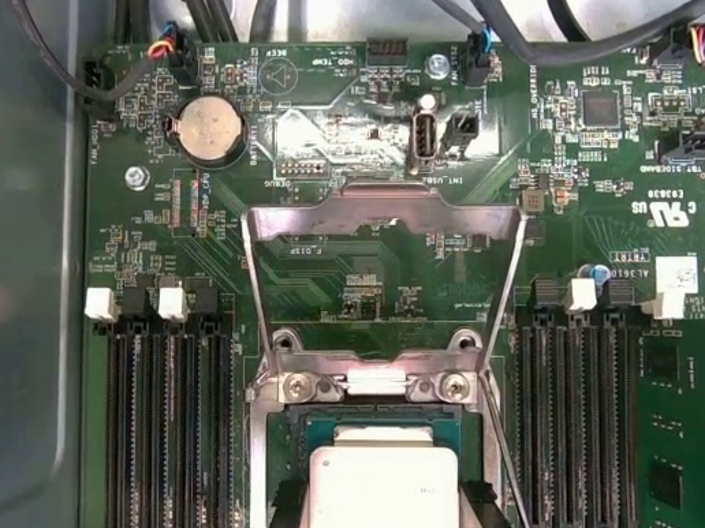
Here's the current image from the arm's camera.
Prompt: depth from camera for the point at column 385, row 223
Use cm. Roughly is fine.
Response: 17 centimetres

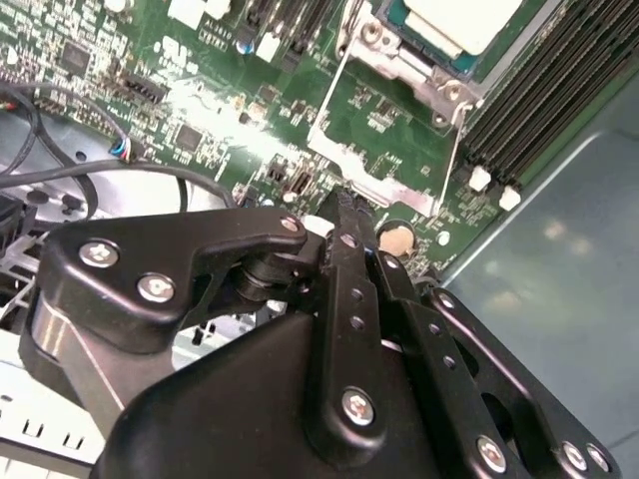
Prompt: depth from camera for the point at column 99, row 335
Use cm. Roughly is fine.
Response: 7 centimetres

